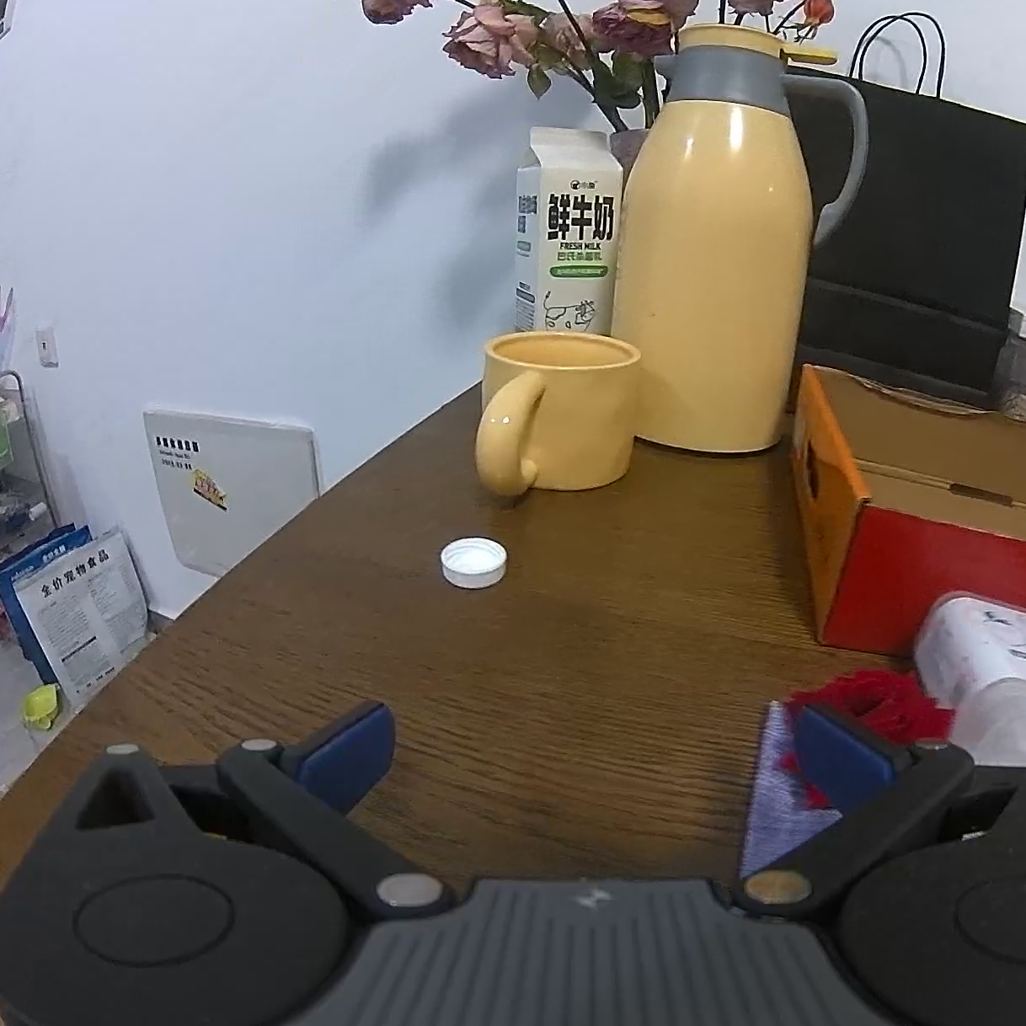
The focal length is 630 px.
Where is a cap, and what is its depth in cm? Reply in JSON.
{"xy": [475, 561], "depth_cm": 28.8}
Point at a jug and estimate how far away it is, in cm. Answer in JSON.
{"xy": [714, 242], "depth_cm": 36.7}
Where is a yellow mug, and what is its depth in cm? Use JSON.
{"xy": [559, 393], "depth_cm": 33.9}
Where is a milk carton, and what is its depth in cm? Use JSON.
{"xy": [569, 180], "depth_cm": 44.8}
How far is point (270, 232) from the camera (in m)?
0.709
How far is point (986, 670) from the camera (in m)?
0.181
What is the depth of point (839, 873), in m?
0.062
